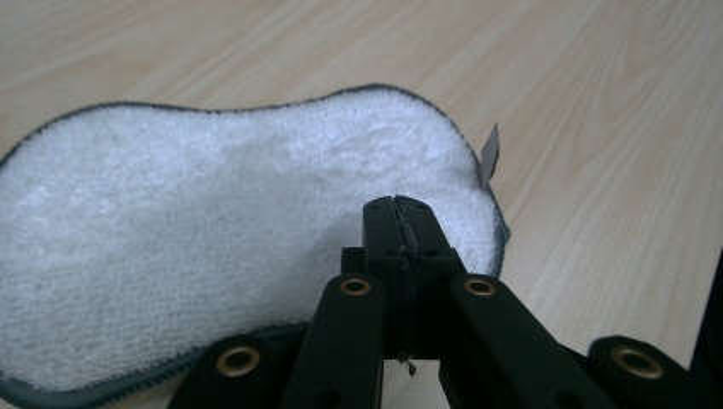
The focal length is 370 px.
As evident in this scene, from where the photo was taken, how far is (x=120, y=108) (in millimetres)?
146

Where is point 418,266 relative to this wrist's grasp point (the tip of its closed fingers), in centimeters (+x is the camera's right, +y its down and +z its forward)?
(0.2, 0.6, -3.6)

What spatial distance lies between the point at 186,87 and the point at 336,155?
71 mm

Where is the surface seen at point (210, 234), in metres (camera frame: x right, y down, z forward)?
(-0.048, 0.009, 0.117)

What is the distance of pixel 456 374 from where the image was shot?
0.230ft

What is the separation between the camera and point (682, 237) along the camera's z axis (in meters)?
0.161

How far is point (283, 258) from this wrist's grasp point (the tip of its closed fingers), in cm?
3.6

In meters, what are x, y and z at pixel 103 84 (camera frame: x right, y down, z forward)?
(-0.106, -0.050, 0.151)

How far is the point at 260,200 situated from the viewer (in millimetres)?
139

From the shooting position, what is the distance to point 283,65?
0.556 feet

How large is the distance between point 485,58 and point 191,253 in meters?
0.168

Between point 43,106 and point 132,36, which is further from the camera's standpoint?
point 132,36

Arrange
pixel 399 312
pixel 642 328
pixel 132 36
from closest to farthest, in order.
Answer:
pixel 399 312
pixel 642 328
pixel 132 36

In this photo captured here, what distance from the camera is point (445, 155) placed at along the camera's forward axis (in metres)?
0.160

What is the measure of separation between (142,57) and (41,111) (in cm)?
4.4

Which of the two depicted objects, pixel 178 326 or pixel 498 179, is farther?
pixel 498 179

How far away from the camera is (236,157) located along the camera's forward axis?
0.143 meters

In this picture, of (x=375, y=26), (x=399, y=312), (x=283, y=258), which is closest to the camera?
(x=399, y=312)

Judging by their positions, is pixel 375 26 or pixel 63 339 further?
pixel 375 26

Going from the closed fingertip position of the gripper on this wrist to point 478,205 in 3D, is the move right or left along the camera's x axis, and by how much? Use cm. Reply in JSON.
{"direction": "right", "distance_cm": 3.8}

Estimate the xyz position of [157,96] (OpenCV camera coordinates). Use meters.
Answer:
(-0.085, -0.045, 0.153)

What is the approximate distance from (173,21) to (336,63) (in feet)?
0.258

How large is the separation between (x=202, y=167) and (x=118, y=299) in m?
0.057

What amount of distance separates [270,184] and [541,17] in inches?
7.38

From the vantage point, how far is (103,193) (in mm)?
112

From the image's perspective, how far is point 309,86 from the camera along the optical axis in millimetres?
166

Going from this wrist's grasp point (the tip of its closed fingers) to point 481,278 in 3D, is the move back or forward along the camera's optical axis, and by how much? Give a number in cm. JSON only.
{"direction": "back", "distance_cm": 3.9}
